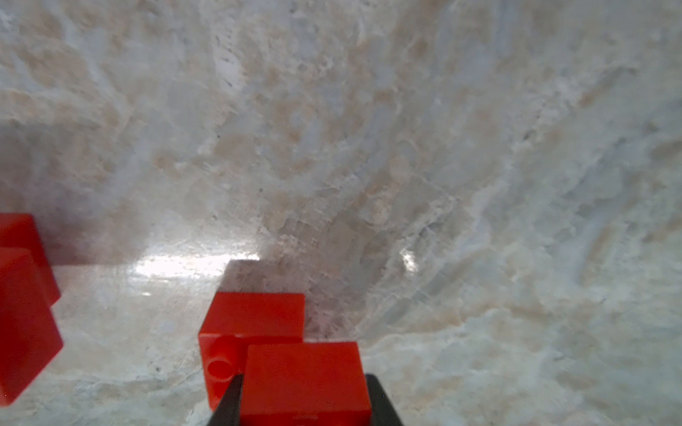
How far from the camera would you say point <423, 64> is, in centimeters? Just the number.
8.8
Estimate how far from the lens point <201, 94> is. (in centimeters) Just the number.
8.6
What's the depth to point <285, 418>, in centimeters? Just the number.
7.3
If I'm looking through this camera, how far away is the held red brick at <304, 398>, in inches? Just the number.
3.0
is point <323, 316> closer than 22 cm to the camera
Yes.
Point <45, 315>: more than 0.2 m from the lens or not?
No.
